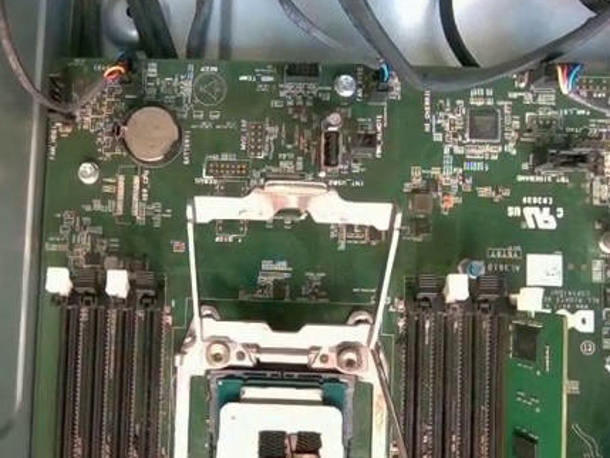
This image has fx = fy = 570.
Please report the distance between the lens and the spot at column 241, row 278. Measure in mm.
Estimated at 205 millimetres.
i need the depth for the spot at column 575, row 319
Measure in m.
Roughly 0.211 metres from the viewpoint.
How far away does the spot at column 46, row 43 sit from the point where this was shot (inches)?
8.0 inches or so.
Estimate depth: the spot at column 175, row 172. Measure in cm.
I'd estimate 20.6 centimetres.
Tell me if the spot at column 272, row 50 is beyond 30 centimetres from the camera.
Nope
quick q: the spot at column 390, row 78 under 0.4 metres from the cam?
Yep
